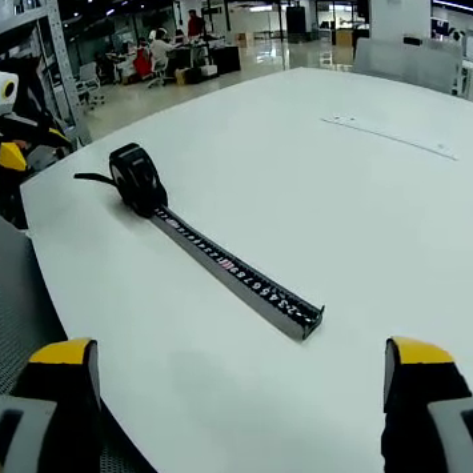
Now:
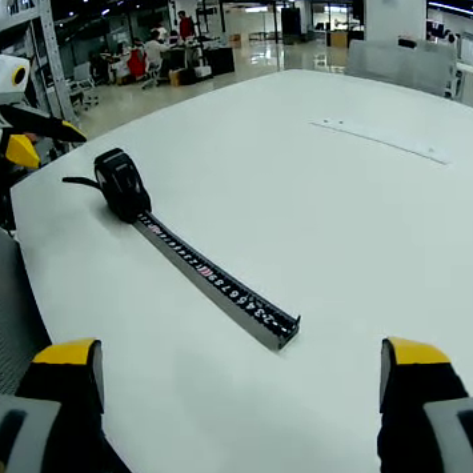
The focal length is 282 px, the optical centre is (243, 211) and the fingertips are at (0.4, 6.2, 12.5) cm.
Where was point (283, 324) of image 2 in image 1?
[307, 314]
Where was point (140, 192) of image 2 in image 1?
[157, 187]
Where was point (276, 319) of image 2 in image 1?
[300, 309]
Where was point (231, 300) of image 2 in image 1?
[253, 292]
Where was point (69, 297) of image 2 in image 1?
[85, 292]
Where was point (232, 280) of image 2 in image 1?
[254, 272]
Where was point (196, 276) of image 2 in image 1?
[217, 268]
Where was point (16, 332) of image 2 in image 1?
[29, 327]
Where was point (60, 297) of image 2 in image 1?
[74, 293]
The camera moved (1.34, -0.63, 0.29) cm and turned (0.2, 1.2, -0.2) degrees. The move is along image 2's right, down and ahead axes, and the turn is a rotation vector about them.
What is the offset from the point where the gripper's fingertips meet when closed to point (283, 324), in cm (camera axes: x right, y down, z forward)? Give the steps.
Same point in image 1: (307, 314)
Lens distortion: small
Corrected for the turn = (307, 314) rotated by (-0.2, -1.2, 0.2) degrees = (301, 315)
Disparity in x = 301 − 283 = 18 px
Pixels from centre = 301 − 243 = 58 px
Depth = (focal length × move right − pixels from centre × move ahead) ÷ disparity = (282 × 1.34 − 58 × 0.29) ÷ 18 = (377.88 − 16.82) ÷ 18 = 361.06 ÷ 18 = 20.1 cm
Right of the camera ≈ 3.1 cm
Down from the camera ≈ 8.6 cm
Offset = (right, down, depth) − fingertips = (3.1, 8.6, 20.1) − (0.4, 6.2, 12.5) = (2.7, 2.4, 7.6) cm
Between the fingers? no
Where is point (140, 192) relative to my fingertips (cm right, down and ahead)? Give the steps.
Same point in image 1: (157, 187)
Lens distortion: too large to triangulate
Depth by eye ≈ 33.9 cm
Right of the camera ≈ -13.0 cm
Down from the camera ≈ -2.5 cm
Offset = (right, down, depth) − fingertips = (-13.0, -2.5, 33.9) − (0.4, 6.2, 12.5) = (-13.4, -8.7, 21.4) cm
Between the fingers? no
